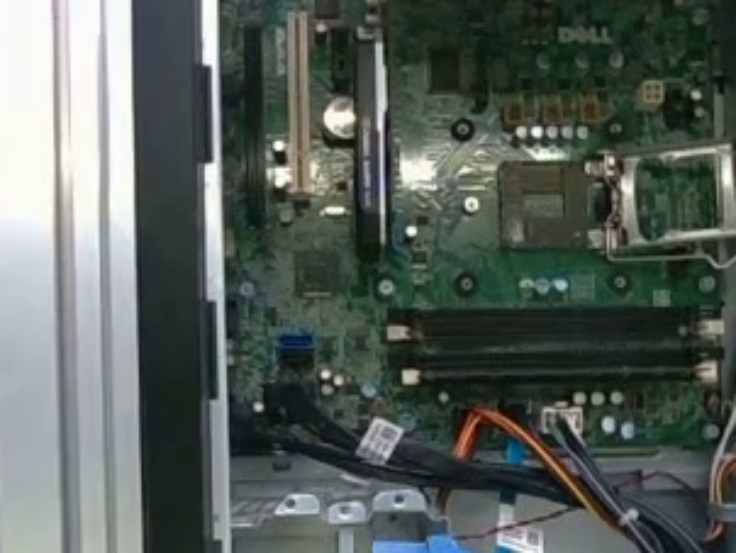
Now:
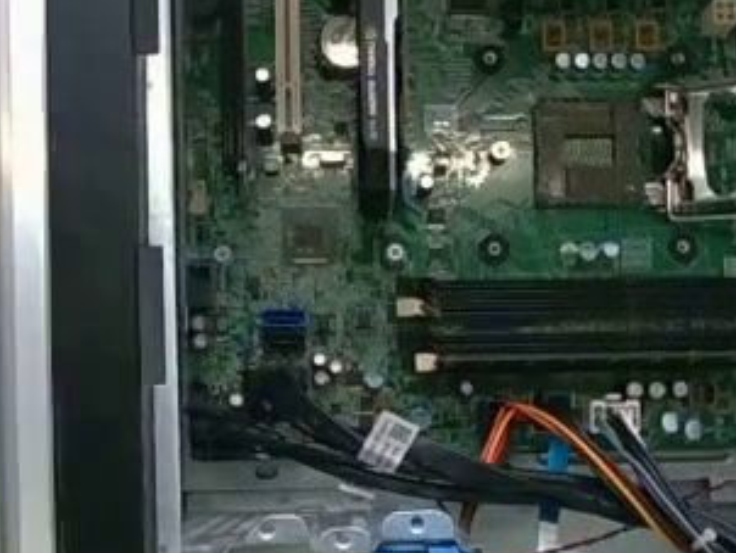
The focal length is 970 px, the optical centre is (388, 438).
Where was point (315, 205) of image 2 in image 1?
[321, 249]
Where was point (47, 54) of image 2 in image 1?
[134, 166]
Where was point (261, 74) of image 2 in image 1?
[278, 145]
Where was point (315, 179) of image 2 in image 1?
[321, 228]
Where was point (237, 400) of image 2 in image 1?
[259, 407]
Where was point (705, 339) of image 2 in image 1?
[637, 357]
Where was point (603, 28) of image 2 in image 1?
[554, 104]
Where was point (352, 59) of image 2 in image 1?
[350, 132]
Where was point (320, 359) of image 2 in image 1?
[325, 374]
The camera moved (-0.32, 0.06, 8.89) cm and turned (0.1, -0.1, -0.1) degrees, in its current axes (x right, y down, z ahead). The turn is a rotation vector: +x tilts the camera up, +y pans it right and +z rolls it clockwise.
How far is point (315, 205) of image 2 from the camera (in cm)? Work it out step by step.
Same point in image 1: (321, 249)
Lens distortion: small
Without the rotation = (321, 249) rotated by (-0.1, 0.1, 0.1) degrees = (323, 251)
Shift in y = 251 - 205 = 46 px
Pixels from centre = 251 - 438 = -187 px
Depth = (focal length · move down - pixels from centre · move ahead) / shift = (970 · 0.06 - (-187) · 8.89) / 46 = (58.2 - (-1662.43)) / 46 = 1720.63 / 46 = 37.4 cm
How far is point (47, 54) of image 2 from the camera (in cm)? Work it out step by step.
Same point in image 1: (134, 166)
Lens distortion: small
Without the rotation = (134, 166) rotated by (-0.1, 0.1, 0.1) degrees = (136, 168)
Shift in y = 168 - 54 = 114 px
Pixels from centre = 168 - 438 = -270 px
Depth = (focal length · move down - pixels from centre · move ahead) / shift = (970 · 0.06 - (-270) · 8.89) / 114 = (58.2 - (-2400.3)) / 114 = 2458.5 / 114 = 21.6 cm
